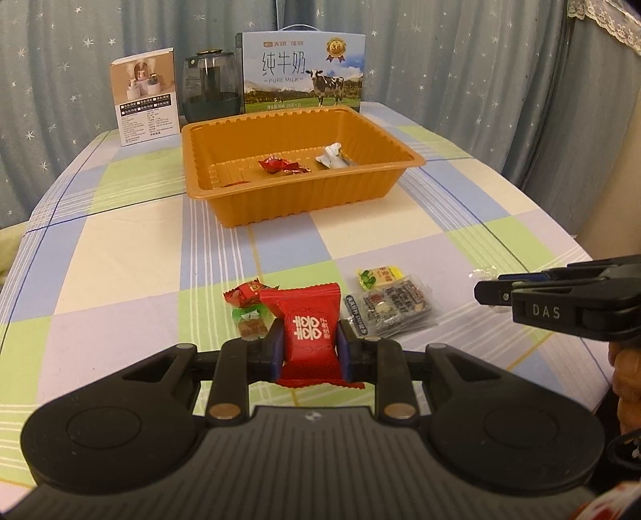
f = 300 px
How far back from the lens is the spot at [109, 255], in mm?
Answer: The camera is 278 millimeters from the spot at [109, 255].
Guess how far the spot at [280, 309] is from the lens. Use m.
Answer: Somewhere near 0.151 meters.
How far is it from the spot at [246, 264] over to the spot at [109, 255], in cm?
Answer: Around 16.4 centimeters.
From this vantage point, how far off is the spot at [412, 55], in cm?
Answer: Its depth is about 76.5 centimeters.
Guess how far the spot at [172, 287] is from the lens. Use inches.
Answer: Close to 10.0 inches.
